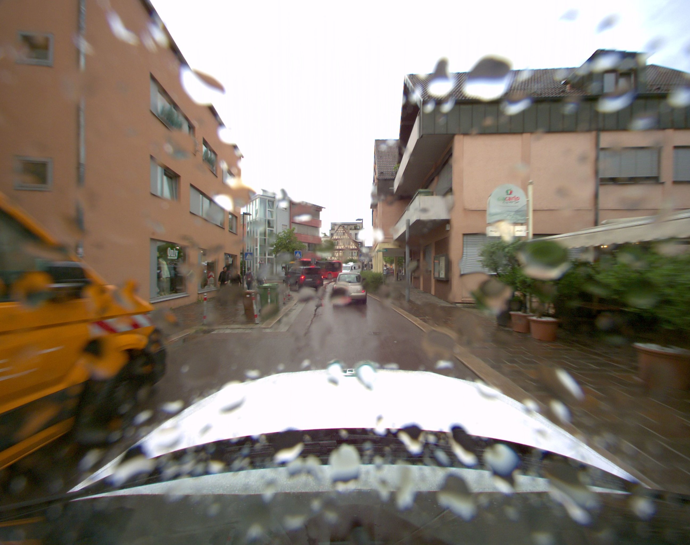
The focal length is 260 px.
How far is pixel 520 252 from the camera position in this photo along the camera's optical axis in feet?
20.8

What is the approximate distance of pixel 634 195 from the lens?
10.6 meters

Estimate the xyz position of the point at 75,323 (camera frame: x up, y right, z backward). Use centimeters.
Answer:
(-43, -223, -210)

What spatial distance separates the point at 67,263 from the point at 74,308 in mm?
438

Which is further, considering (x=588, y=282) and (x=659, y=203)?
(x=659, y=203)

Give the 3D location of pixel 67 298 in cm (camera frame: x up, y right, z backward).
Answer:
(-23, -238, -217)

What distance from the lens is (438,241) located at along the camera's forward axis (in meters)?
13.3

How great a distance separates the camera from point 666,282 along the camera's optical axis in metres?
2.98

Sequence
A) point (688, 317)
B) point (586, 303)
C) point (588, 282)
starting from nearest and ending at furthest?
point (688, 317) → point (588, 282) → point (586, 303)

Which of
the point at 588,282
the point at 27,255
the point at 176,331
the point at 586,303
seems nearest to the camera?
the point at 27,255

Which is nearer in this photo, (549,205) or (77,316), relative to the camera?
(77,316)

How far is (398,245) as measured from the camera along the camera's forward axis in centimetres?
2029

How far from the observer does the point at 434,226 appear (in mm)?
13399

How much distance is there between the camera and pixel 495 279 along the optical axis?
22.2 ft

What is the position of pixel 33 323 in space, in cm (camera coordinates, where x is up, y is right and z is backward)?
(-38, -228, -187)

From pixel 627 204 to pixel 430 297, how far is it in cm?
876

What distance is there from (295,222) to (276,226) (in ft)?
11.0

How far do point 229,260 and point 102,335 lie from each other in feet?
63.0

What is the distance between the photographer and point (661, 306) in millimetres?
2950

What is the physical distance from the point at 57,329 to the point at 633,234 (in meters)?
6.90

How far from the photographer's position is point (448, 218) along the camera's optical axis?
37.2ft

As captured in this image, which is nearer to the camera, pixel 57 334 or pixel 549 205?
pixel 57 334

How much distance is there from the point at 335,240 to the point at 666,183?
207 feet
